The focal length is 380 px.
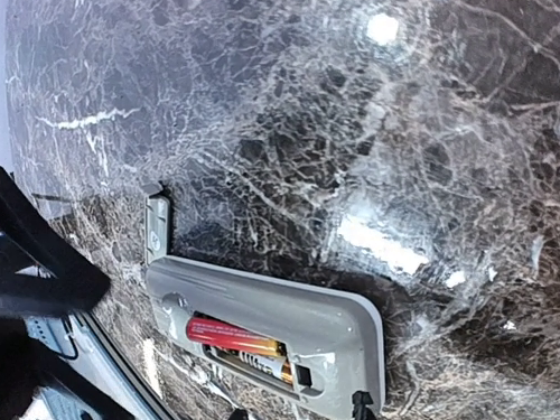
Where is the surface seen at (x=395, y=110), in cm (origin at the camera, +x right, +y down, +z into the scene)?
(3.1, -2.7, 9.7)

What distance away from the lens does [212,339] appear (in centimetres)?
14.0

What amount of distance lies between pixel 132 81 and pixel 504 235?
18.8 cm

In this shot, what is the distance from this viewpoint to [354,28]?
0.098m

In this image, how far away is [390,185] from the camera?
4.09 inches

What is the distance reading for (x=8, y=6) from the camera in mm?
441

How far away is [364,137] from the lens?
0.347 feet

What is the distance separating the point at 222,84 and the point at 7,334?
152 millimetres

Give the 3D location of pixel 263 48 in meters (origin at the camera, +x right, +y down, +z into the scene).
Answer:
(-0.006, -0.055, 0.123)

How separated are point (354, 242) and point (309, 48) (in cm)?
6.2

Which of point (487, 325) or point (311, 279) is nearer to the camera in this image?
point (487, 325)

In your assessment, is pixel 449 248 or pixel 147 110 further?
pixel 147 110

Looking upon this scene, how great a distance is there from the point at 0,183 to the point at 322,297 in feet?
0.407

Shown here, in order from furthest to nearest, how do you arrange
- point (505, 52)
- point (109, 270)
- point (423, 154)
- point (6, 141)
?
point (6, 141) > point (109, 270) > point (423, 154) > point (505, 52)

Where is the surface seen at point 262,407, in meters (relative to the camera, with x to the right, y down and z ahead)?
(-0.010, 0.102, 0.181)

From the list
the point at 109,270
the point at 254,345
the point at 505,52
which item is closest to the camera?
the point at 505,52

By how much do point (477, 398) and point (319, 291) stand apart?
2.44 inches

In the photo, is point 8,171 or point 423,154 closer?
point 423,154

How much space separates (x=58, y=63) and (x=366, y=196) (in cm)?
30.1

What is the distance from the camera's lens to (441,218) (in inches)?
3.74

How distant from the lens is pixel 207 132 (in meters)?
0.154

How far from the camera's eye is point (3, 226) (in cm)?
11.6

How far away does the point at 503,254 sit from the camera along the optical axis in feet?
0.278
